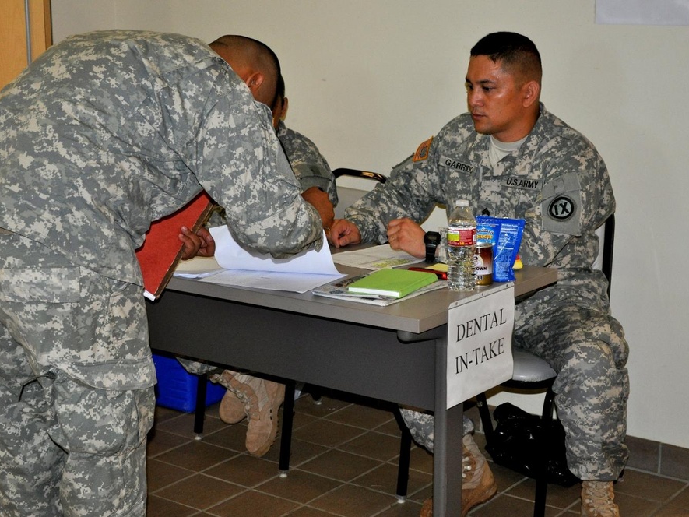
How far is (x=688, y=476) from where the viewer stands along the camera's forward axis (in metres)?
2.98

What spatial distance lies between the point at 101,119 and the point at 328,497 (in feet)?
5.48

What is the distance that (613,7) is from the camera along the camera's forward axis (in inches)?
114

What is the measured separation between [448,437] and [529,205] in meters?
1.05

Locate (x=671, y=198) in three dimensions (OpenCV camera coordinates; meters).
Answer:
(1.13, -0.21, 2.90)

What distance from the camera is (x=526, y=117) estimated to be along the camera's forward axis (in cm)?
278

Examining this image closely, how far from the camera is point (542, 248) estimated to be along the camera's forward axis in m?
2.52

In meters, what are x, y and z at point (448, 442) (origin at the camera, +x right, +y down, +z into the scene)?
(0.24, 0.42, 1.94)

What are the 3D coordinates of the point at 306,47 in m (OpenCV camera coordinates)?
(-0.17, -0.92, 3.66)

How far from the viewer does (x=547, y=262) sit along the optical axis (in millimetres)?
2510

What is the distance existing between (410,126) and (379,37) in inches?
15.2

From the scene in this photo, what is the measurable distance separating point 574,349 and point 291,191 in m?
1.08

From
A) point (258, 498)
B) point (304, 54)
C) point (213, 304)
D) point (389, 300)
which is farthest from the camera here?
point (304, 54)

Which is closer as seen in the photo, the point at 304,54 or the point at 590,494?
the point at 590,494

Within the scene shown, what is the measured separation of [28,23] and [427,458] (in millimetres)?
2300

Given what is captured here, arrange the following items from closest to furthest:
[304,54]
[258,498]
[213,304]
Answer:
[213,304]
[258,498]
[304,54]

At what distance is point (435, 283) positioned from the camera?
83.1 inches

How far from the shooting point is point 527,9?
307 centimetres

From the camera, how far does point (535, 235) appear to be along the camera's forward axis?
253cm

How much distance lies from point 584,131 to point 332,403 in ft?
5.24

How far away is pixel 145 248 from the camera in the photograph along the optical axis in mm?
2056

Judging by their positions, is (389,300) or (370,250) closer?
(389,300)

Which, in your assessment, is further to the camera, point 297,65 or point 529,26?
point 297,65
